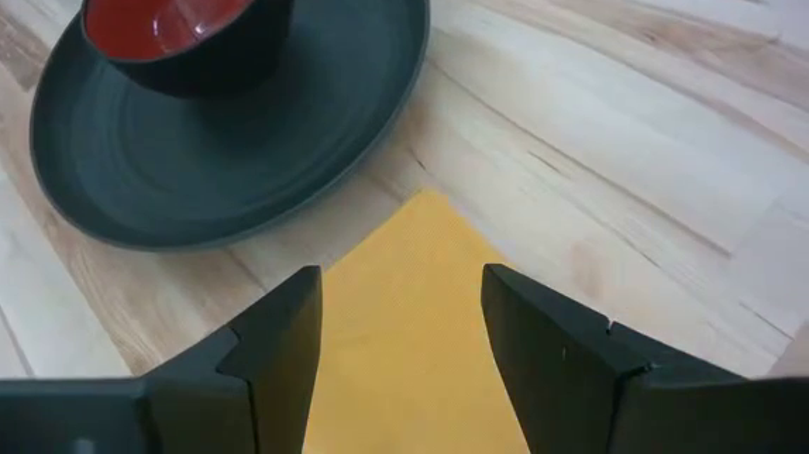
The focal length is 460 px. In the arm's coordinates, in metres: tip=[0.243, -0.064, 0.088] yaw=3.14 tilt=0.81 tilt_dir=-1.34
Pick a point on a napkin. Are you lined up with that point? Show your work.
Napkin: pixel (399, 315)
Where the gripper would land, going straight down: (436, 336)
Gap right in the picture ≈ -0.015 m
Gap up in the picture ≈ 0.009 m
Picture right, in the arm's axes = (cos(yaw), sin(yaw)) = (cos(3.14), sin(3.14)) = (-1.000, 0.002)
Picture up, in the arm's axes = (-sin(yaw), cos(yaw)) = (-0.002, -1.000)
Move = gap right × picture right + gap up × picture up = -0.015 × (-1.000, 0.002) + 0.009 × (-0.002, -1.000) = (0.015, -0.009) m
New position = tip + move = (0.243, -0.064) + (0.015, -0.009) = (0.258, -0.073) m
Length of the move = √(0.015² + (-0.009)²) = 0.017 m
Lined up (within 0.02 m)? 0.017 < 0.02, so yes
